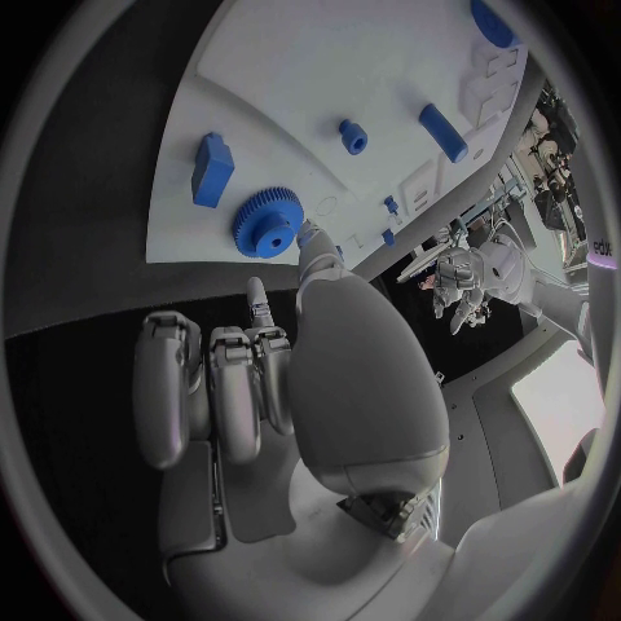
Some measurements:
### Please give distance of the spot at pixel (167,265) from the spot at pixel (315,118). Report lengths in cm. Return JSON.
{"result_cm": 14.1}

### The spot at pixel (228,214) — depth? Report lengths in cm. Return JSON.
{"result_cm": 11.1}

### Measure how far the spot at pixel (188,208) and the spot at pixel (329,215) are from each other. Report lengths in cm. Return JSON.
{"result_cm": 13.5}

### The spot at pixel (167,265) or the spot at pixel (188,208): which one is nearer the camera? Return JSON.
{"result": "spot at pixel (188,208)"}

